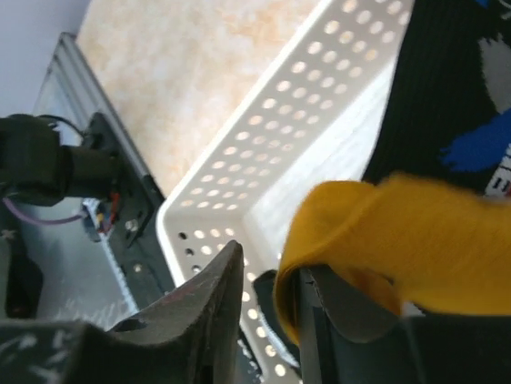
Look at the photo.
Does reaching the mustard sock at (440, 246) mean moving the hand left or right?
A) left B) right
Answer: B) right
